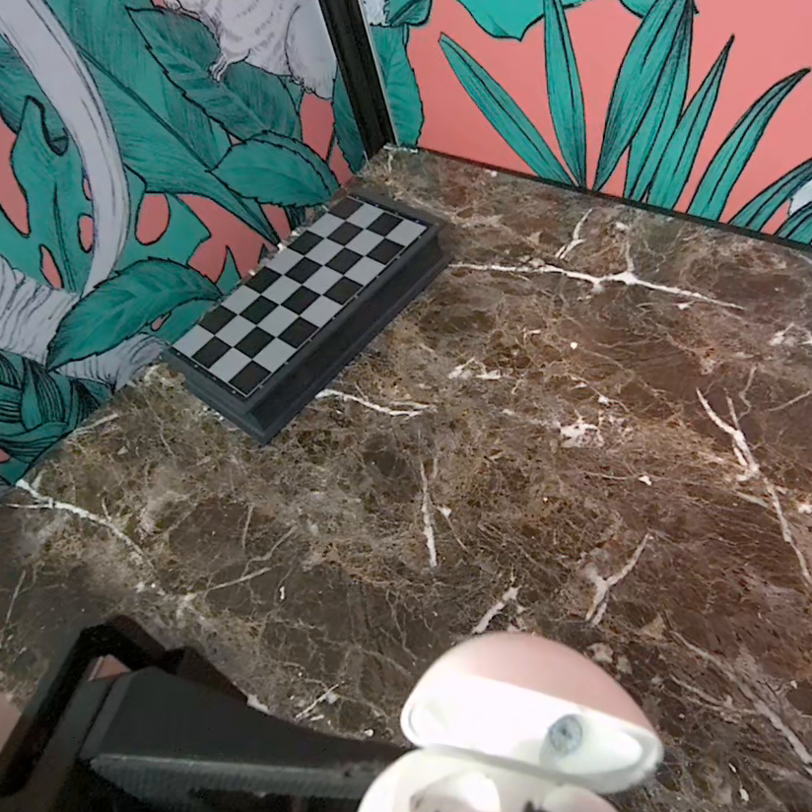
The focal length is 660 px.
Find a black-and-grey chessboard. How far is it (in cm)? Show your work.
Position in the image: (332, 287)
Edges: (209, 403), (411, 211)
Span in pixels = sqrt((411 - 209)**2 + (403 - 211)**2) = 279 px
True span ~ 24.7 cm
Distance = focal length * true span / span in pixels = 660 * 24.7 / 279 = 58.4 cm
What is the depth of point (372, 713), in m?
0.41
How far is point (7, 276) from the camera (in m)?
0.55
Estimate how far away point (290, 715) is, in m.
0.41
